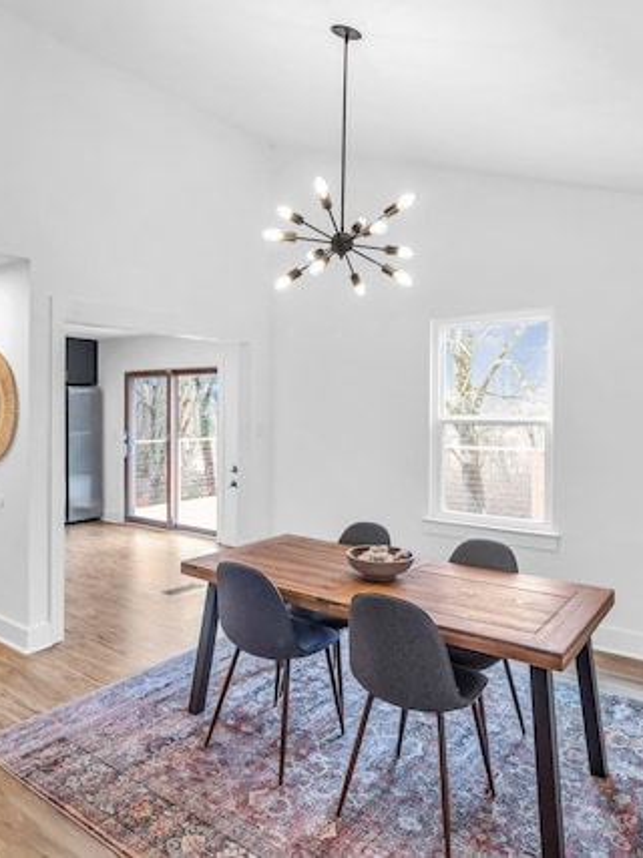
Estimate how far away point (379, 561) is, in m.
2.764
